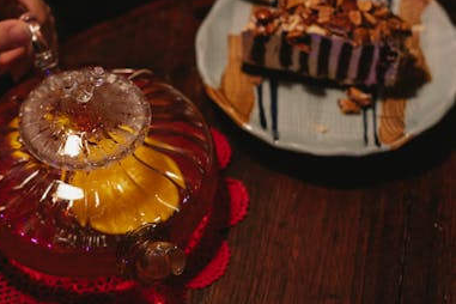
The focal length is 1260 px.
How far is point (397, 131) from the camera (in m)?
0.872
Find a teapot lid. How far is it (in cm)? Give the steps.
Position in the image: (84, 119)
Endpoints: (19, 127), (150, 109)
Size in pixels = sqrt((150 - 19)^2 + (127 - 109)^2) = 132 px
Actual size: about 8.5 cm
Distance = focal length * actual size / size in pixels = 1260 * 8.5 / 132 = 81.1 cm
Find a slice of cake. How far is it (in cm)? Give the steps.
Position in the image: (328, 40)
Endpoints: (242, 34), (407, 44)
Size in pixels = sqrt((407 - 242)^2 + (44 - 34)^2) = 165 px
Actual size: about 11.9 cm
Distance = focal length * actual size / size in pixels = 1260 * 11.9 / 165 = 90.9 cm
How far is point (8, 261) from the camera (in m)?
0.826
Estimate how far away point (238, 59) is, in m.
0.938
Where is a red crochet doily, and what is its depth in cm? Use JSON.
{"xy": [54, 296], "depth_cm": 80.5}
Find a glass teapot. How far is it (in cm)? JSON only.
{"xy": [92, 172], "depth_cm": 79.3}
